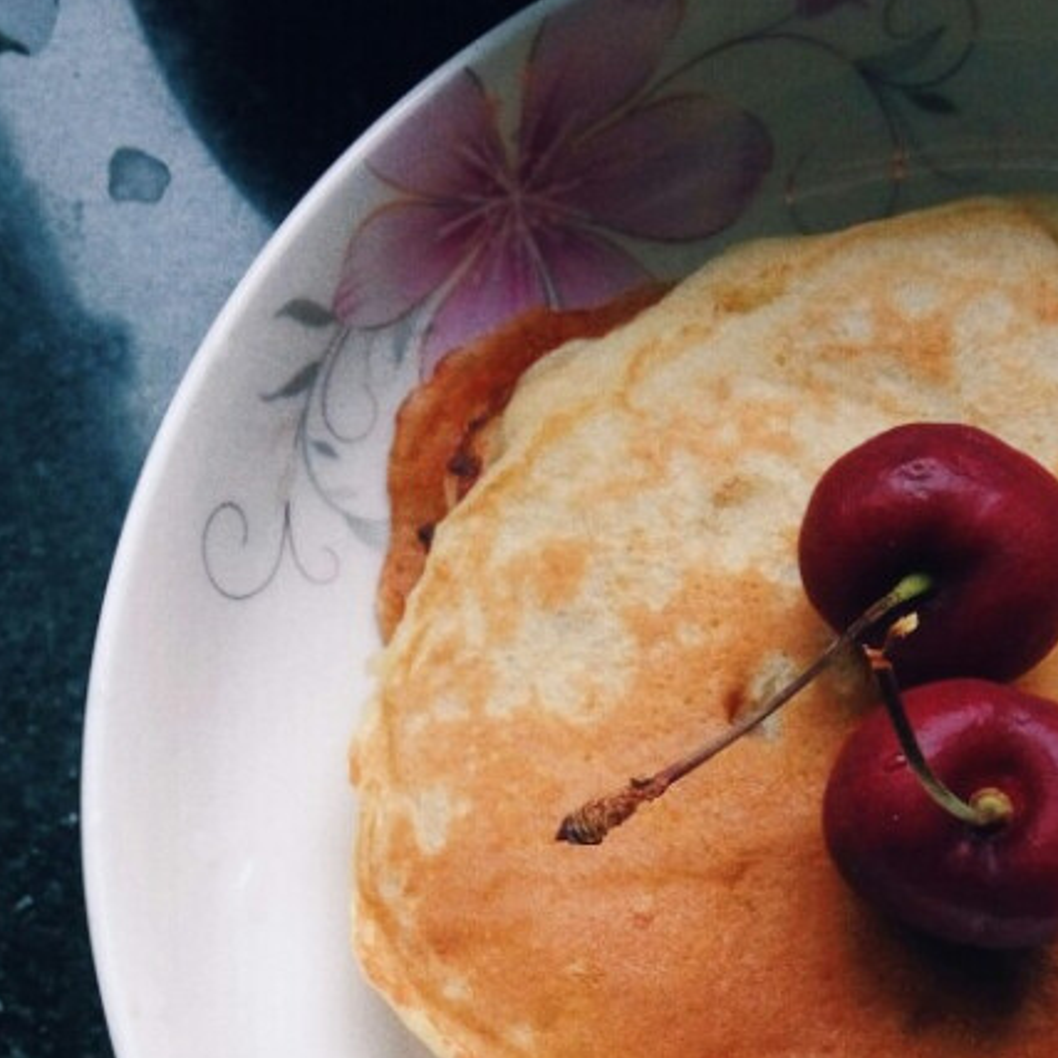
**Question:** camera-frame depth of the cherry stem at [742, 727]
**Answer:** 21 cm

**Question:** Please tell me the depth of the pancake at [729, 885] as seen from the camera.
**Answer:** 23 cm

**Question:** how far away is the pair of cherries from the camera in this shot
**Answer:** 21 cm

